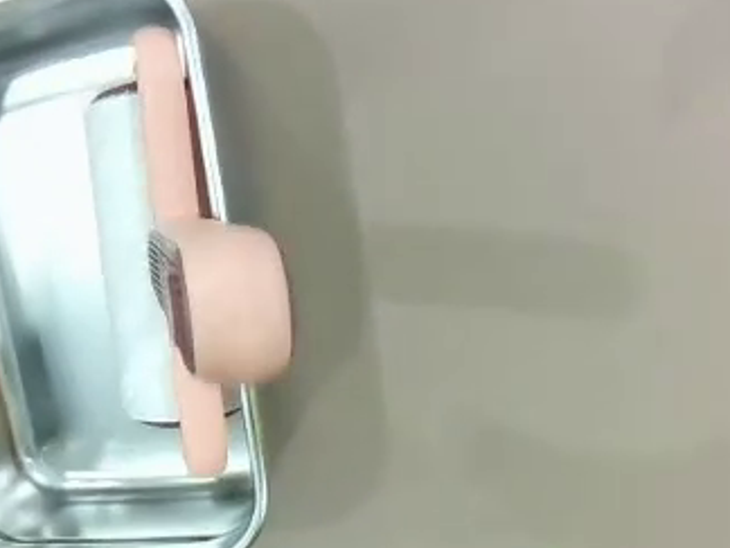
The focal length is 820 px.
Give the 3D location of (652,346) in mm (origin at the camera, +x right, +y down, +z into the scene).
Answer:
(98, 22, 266)

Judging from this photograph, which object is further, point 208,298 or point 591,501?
point 591,501

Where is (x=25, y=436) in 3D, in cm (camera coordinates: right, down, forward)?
(-13.3, 6.2, 29.7)

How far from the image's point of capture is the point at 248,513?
0.777 ft

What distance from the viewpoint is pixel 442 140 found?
0.268 m

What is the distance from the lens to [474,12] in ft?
0.859

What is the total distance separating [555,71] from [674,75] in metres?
0.040

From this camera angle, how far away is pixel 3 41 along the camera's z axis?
258mm

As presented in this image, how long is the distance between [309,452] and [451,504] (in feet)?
0.178

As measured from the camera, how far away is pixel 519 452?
277 millimetres

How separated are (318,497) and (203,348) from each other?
0.603 ft

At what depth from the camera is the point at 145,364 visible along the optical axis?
24.1cm

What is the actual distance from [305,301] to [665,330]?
124 millimetres

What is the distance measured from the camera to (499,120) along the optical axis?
10.42 inches

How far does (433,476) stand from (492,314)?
2.42 inches

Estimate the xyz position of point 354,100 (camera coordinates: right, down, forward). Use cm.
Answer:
(-0.3, -5.8, 27.0)

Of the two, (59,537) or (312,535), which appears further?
(312,535)

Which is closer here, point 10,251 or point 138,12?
point 138,12

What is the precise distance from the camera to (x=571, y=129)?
0.262 meters

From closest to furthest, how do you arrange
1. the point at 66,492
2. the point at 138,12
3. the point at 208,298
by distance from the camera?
the point at 208,298 < the point at 138,12 < the point at 66,492

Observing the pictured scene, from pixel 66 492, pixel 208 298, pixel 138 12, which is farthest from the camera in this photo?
pixel 66 492

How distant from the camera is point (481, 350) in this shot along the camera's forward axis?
275mm

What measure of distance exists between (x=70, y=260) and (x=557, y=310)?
0.575 ft
